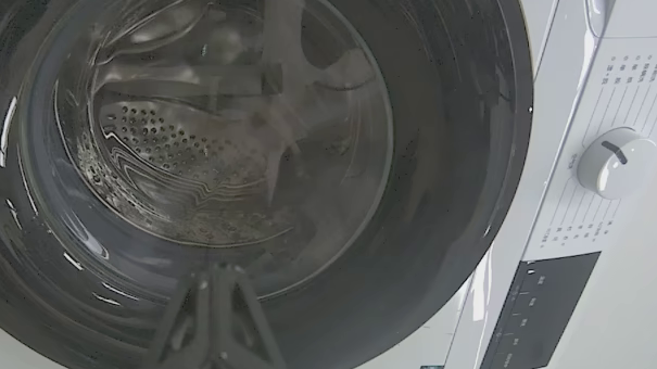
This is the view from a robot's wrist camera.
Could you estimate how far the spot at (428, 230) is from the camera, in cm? approx. 46.4 centimeters
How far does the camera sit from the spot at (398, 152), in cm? approx. 45.6 centimeters
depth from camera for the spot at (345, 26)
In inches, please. approx. 16.7 inches
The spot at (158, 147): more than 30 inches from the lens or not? nope
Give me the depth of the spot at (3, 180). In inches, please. approx. 16.3 inches
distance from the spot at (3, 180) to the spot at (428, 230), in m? approx. 0.361 meters
